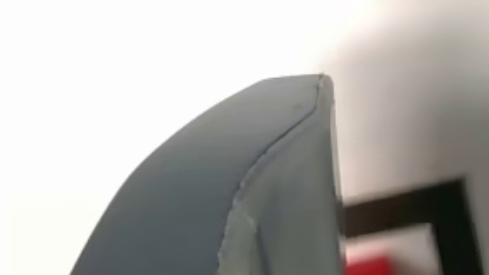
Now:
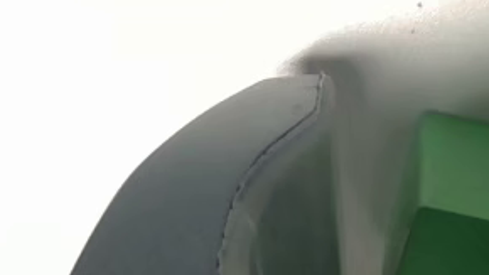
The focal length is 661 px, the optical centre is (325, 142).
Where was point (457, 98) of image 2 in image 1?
out of view
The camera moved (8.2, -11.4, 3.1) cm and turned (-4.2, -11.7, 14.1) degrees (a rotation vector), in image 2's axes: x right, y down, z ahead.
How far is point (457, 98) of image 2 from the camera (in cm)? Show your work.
In image 1: out of view, so can't triangulate
Depth by eye ≈ 14.4 cm
